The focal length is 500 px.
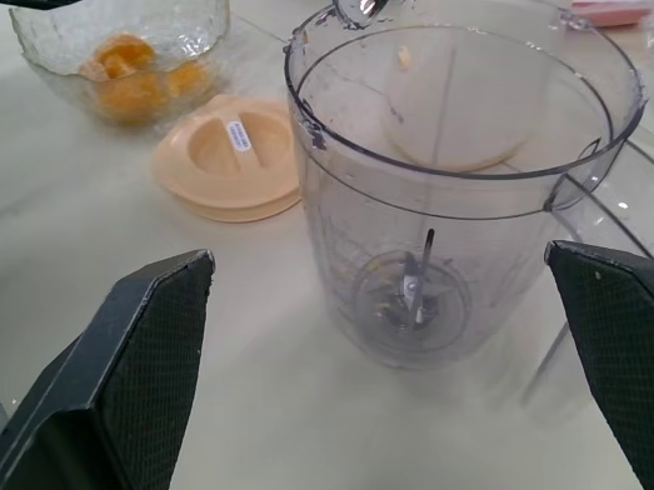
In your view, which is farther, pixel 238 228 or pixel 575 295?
pixel 238 228

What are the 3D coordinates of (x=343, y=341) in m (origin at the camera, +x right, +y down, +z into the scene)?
(0.010, 0.058, 0.293)

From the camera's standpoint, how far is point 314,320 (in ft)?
0.993

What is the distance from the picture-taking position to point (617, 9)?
1.640ft

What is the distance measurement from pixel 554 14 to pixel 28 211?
371mm

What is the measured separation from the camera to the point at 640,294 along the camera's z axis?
2.79 inches

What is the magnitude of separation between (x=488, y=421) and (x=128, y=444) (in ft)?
0.778

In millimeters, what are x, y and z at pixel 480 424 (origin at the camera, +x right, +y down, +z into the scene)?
(82, 96, 259)

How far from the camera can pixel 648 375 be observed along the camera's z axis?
0.227 ft

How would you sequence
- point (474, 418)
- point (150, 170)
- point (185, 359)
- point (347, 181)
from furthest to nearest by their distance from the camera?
point (150, 170)
point (474, 418)
point (347, 181)
point (185, 359)

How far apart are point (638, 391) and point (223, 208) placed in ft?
1.021

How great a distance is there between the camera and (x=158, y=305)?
7.2 centimetres

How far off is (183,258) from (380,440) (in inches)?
7.94

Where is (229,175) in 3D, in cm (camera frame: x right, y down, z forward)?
(-7.5, -5.4, 37.4)

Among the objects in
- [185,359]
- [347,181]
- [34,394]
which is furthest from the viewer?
[347,181]

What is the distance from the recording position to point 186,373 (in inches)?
3.32

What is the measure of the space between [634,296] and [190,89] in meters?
0.416

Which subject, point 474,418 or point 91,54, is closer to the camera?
point 474,418

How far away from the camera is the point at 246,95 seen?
0.445 m

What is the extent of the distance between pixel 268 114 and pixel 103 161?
0.141 meters

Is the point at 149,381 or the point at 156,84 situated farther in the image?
the point at 156,84

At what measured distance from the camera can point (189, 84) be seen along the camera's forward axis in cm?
41.9

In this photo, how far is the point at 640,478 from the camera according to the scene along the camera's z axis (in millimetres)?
72
